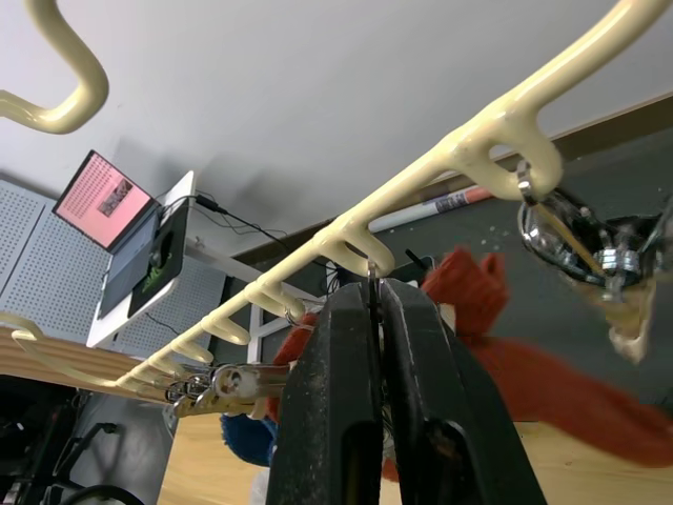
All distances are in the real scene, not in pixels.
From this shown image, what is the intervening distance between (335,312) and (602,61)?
0.222ft

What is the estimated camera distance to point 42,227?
1.349 meters

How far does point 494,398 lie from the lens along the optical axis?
2.50 inches

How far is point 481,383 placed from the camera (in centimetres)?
6.5

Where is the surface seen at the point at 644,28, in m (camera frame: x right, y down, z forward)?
(0.054, -0.039, 0.071)

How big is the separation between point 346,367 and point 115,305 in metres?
1.199

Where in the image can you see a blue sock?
(249, 441)

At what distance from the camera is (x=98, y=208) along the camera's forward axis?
1.192 metres

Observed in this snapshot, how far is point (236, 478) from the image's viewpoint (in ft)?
1.627

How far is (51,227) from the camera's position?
1.365m

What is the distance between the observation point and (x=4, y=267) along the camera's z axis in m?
1.274

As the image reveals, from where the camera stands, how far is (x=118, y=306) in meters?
1.072

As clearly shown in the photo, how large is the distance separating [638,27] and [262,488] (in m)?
0.507

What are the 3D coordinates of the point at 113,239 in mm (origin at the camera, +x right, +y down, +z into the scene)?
(-688, -33, 1244)

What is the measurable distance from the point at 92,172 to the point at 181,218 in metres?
0.361
